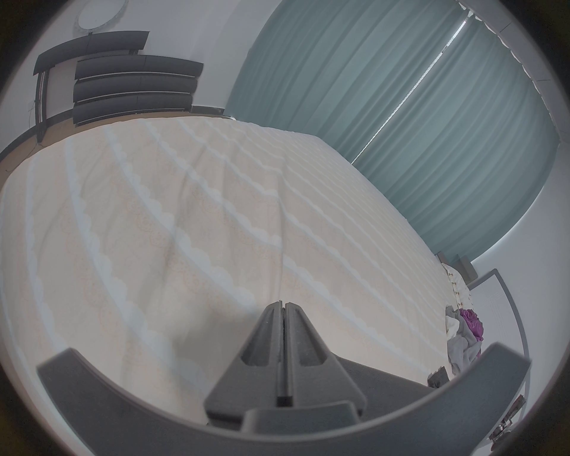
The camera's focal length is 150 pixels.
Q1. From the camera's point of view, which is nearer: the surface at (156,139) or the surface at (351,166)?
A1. The surface at (156,139).

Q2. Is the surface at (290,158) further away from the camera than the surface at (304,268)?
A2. Yes.

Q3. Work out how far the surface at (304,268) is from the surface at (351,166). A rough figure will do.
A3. 984 mm.

